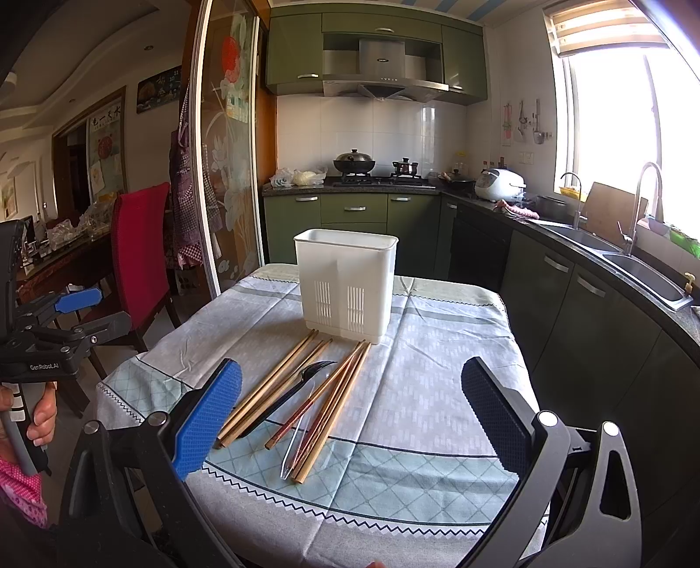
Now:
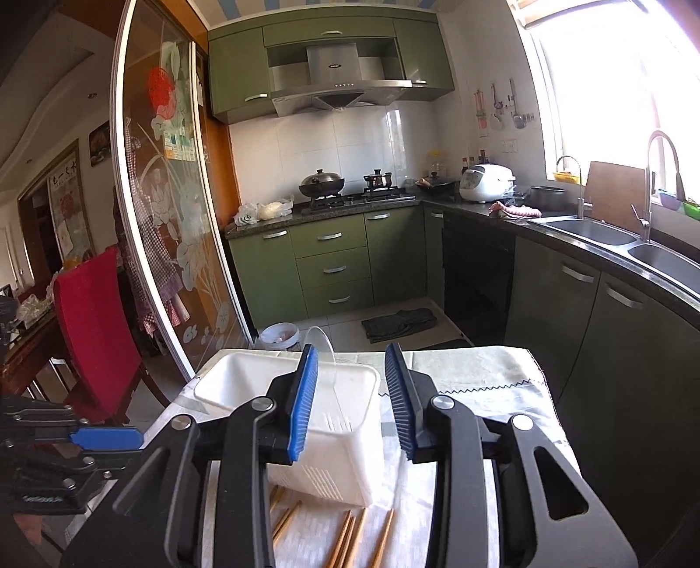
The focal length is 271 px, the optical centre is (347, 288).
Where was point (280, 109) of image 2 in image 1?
[328, 90]
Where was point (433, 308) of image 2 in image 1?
hidden
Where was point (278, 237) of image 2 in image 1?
[310, 201]
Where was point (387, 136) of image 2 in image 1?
[420, 130]
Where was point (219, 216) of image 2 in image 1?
[258, 176]
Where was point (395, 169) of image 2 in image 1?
[423, 161]
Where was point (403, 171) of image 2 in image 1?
[429, 164]
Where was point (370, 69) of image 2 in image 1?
[414, 67]
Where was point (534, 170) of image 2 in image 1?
[544, 182]
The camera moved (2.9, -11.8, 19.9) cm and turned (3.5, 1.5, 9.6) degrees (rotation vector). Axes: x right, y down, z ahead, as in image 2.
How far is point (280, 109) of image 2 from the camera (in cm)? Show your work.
In image 1: (328, 90)
Lens distortion: too large to triangulate
Estimated depth ≈ 155.1 cm
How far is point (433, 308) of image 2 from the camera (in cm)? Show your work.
In image 1: hidden, so can't triangulate
Estimated depth ≈ 183.8 cm
